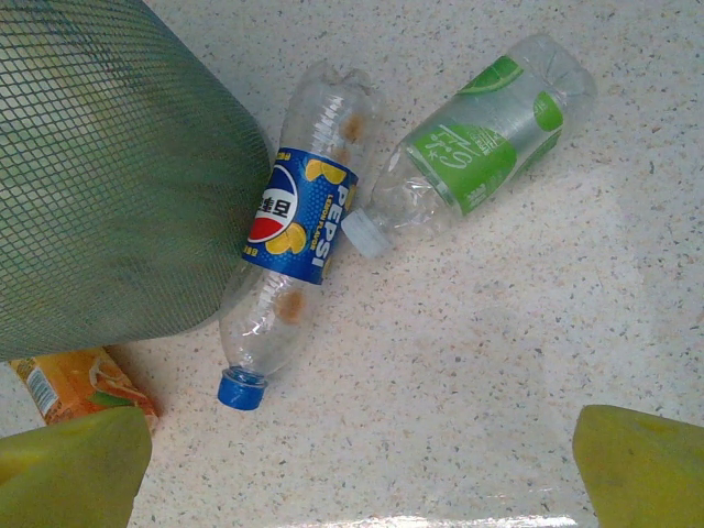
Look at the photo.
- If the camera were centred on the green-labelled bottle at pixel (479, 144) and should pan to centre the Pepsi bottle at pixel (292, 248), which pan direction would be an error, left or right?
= right
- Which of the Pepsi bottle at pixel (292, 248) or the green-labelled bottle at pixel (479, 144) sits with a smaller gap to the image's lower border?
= the Pepsi bottle
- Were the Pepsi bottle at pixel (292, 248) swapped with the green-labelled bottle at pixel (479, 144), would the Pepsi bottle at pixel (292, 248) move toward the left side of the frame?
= no
